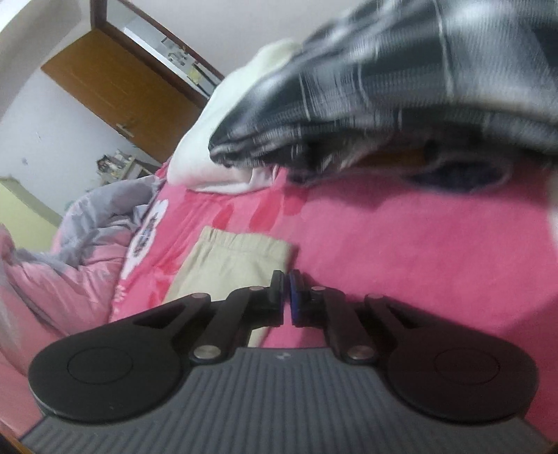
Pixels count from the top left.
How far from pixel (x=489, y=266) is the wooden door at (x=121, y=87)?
101.8 inches
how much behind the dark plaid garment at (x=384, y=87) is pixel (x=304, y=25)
35.6 inches
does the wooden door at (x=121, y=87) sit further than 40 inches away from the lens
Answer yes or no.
Yes
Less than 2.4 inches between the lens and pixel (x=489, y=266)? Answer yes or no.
No
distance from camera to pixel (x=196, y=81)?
98.9 inches
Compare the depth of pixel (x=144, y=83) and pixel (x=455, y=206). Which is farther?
Pixel (x=144, y=83)
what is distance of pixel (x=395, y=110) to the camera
3.1 inches
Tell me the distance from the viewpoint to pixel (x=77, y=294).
17.5 inches
